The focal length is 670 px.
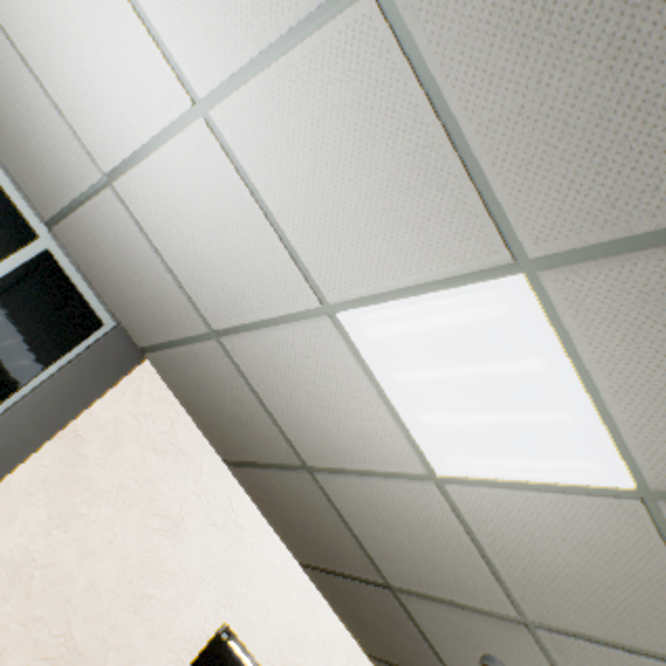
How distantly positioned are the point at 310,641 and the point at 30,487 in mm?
2438

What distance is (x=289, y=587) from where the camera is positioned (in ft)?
16.5

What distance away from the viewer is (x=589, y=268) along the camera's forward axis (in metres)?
2.06

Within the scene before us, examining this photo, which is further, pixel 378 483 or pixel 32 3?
pixel 378 483

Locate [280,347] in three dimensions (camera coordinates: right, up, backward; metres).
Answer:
(-0.27, -0.07, -3.38)

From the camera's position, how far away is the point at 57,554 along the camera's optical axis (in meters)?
3.99

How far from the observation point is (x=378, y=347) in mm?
2905

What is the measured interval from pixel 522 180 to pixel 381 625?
3781mm

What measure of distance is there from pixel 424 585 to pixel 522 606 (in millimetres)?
682

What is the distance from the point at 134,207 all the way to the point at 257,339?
36.7 inches

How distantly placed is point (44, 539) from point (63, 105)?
8.20ft

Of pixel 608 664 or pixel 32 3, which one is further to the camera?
pixel 608 664

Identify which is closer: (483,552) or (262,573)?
(483,552)

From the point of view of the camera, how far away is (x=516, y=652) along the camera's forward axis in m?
3.85

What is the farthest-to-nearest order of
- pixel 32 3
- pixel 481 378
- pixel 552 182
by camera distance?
pixel 32 3 → pixel 481 378 → pixel 552 182

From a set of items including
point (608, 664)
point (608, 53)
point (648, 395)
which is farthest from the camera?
point (608, 664)

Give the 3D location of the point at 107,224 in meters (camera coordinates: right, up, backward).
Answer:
(-1.27, 0.61, -3.67)

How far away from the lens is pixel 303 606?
5103 mm

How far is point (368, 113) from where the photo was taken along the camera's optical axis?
2178 millimetres

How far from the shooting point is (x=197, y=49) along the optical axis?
2445mm

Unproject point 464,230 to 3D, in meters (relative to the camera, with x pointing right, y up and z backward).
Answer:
(0.43, 0.35, -2.25)

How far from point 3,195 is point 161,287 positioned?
1.29 meters

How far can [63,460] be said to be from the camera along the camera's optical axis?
13.4 ft
